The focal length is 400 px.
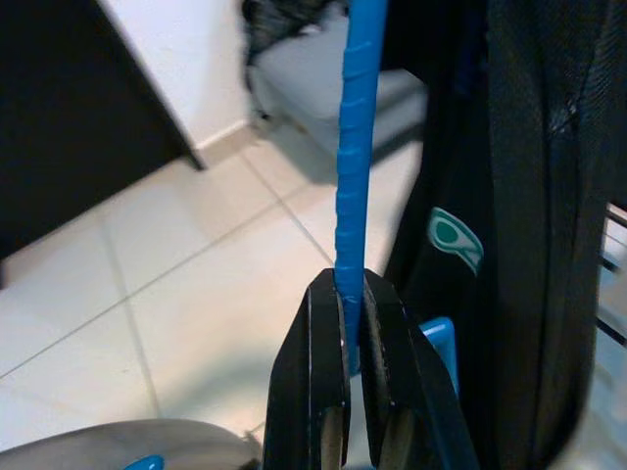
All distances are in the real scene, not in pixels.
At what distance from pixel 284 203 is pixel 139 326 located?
49.1 cm

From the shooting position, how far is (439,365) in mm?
72

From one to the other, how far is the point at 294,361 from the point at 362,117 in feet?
0.156

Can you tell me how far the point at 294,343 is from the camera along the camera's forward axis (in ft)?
0.246

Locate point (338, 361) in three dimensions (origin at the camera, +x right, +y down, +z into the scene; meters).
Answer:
(0.004, 0.024, 0.070)

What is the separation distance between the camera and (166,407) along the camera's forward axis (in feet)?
2.882

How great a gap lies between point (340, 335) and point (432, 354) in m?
0.018

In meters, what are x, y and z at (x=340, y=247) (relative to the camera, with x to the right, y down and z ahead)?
(0.006, 0.004, 0.085)

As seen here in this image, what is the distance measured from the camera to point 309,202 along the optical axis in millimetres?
1075

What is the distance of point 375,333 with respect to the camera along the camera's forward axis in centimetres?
7.7

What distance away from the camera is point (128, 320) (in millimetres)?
1014

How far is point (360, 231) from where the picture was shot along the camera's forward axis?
0.271 feet

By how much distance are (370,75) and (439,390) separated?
5.8cm

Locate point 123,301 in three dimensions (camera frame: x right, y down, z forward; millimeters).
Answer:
(-508, 194, 1049)

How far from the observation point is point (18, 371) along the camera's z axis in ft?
3.316

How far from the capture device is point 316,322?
0.251 feet
